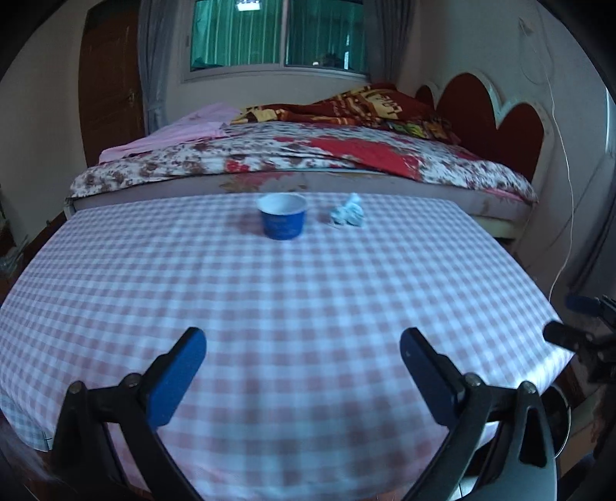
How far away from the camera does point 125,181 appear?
18.96 inches

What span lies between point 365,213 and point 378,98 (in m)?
1.29

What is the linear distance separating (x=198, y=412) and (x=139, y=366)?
0.08m

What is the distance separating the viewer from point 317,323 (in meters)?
0.25

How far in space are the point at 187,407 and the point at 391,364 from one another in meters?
0.20

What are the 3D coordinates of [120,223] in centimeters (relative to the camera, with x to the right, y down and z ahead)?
(-38.6, -8.5, 39.3)

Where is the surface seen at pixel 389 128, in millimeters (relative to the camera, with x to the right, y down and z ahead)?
(537, -815, 1189)

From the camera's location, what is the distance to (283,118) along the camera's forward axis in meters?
1.12

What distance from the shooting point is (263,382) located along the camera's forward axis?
0.635 ft

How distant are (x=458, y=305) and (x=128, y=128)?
2.34m

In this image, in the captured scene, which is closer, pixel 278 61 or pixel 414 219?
pixel 414 219

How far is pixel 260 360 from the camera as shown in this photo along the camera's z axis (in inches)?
8.31

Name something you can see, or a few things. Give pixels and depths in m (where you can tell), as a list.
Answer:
- blue paper cup (282, 216): 0.336 m
- red headboard (497, 119)
- checked table (308, 292): 0.286 m
- crumpled pale tissue (348, 212): 0.409 m
- floral cover (308, 162): 0.552 m

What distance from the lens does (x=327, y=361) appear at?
8.42 inches

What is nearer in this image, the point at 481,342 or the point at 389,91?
the point at 481,342

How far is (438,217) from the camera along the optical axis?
46.6 centimetres

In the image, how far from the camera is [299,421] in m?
0.17
